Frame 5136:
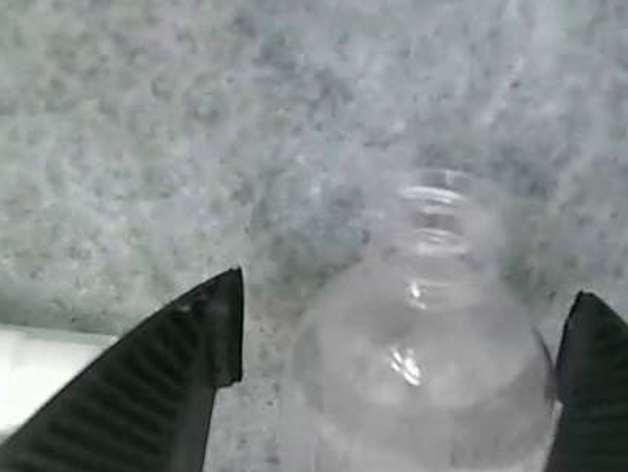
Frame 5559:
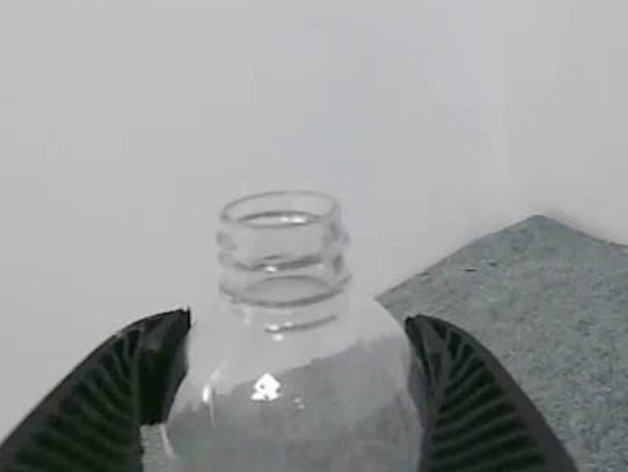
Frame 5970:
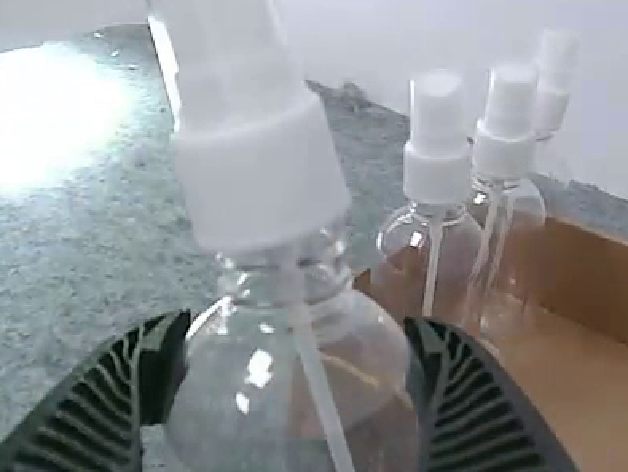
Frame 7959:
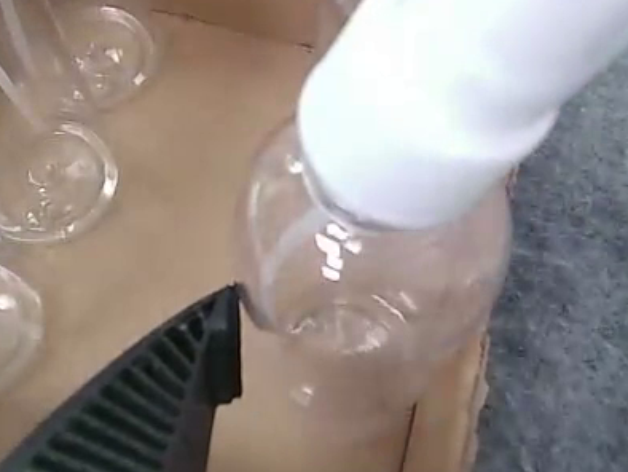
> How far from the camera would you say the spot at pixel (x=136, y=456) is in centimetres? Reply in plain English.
From the viewpoint of this photo, the spot at pixel (x=136, y=456) is 9.1 cm away.
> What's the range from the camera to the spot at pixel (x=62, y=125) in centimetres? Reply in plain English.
Measured from the camera, the spot at pixel (x=62, y=125) is 21.4 cm away.
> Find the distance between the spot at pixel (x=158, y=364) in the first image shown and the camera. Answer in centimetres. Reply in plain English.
The spot at pixel (x=158, y=364) in the first image shown is at a depth of 10.8 cm.
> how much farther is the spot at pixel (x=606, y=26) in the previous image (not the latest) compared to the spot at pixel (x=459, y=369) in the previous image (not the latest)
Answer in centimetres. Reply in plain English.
The depth gap between the spot at pixel (x=459, y=369) in the previous image (not the latest) and the farther spot at pixel (x=606, y=26) in the previous image (not the latest) is 33.0 cm.
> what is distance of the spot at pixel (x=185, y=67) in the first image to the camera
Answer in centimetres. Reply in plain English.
The depth of the spot at pixel (x=185, y=67) in the first image is 11.9 cm.
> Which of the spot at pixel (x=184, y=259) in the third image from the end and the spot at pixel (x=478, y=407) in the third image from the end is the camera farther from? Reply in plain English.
When the spot at pixel (x=184, y=259) in the third image from the end and the spot at pixel (x=478, y=407) in the third image from the end are compared by camera distance, the farther is the spot at pixel (x=184, y=259) in the third image from the end.
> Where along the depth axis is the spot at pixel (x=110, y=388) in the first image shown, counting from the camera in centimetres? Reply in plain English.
The distance between the lens and the spot at pixel (x=110, y=388) in the first image shown is 10.2 cm.
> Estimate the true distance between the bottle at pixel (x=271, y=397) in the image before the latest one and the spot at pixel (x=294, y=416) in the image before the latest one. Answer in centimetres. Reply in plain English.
The actual distance between the bottle at pixel (x=271, y=397) in the image before the latest one and the spot at pixel (x=294, y=416) in the image before the latest one is close to 0.4 cm.
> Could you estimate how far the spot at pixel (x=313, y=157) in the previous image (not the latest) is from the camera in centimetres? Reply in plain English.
The image puts the spot at pixel (x=313, y=157) in the previous image (not the latest) at a depth of 9.9 cm.
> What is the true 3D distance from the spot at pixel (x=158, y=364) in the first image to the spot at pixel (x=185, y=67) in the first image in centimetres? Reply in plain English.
The 3D distance between the spot at pixel (x=158, y=364) in the first image and the spot at pixel (x=185, y=67) in the first image comes to 4.8 cm.
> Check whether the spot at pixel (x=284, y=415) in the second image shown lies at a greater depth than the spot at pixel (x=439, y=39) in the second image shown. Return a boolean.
False
